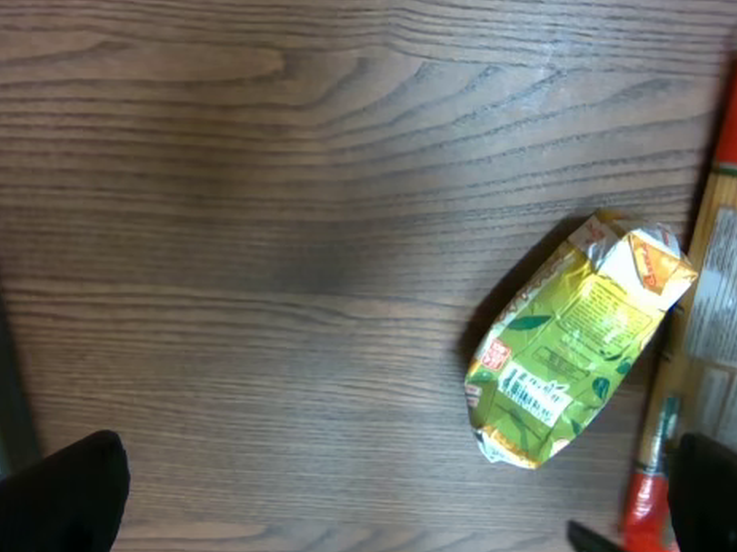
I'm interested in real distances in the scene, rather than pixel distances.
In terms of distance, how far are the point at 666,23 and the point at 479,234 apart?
13.2cm

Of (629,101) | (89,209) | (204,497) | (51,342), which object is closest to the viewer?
(629,101)

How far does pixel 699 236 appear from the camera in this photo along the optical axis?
0.841ft

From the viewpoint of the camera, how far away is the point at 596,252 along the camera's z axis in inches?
9.18

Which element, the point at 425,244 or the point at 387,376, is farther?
the point at 387,376

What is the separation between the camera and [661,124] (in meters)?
0.250

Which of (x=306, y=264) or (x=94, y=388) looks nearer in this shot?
(x=306, y=264)

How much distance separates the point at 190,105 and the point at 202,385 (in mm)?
158

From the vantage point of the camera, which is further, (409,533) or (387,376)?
(409,533)

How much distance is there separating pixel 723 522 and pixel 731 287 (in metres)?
0.216

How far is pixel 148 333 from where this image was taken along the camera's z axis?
300 millimetres

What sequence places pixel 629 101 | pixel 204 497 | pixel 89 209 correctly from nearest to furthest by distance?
pixel 629 101
pixel 89 209
pixel 204 497

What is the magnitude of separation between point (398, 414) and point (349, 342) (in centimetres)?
5.6

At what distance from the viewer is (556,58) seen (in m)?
0.243

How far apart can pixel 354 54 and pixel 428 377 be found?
0.179 metres

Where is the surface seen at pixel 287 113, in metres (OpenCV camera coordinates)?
(-0.040, -0.080, 0.257)

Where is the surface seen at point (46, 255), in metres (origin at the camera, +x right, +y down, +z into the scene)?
(-0.175, -0.011, 0.287)

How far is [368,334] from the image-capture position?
294 millimetres

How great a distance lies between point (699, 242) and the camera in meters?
0.257

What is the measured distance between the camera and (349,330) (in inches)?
11.56

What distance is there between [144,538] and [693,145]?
40.8cm

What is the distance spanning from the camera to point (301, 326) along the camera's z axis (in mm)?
294

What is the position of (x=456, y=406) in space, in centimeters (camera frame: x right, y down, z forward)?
(5.3, 7.8, 30.7)
